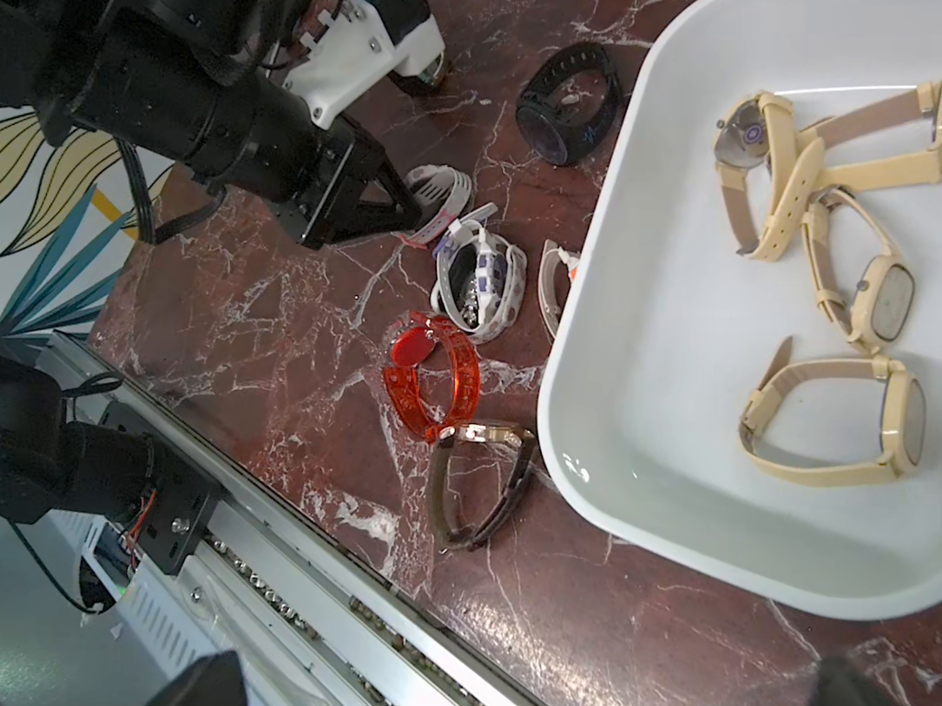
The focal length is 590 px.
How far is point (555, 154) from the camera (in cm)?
36.8
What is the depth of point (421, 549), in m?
0.345
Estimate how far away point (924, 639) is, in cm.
22.2
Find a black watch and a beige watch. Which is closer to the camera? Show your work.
Black watch: at (561, 136), depth ≈ 34.7 cm
Beige watch: at (903, 393), depth ≈ 22.2 cm
Depths: 22.2 < 34.7
Closer: beige watch
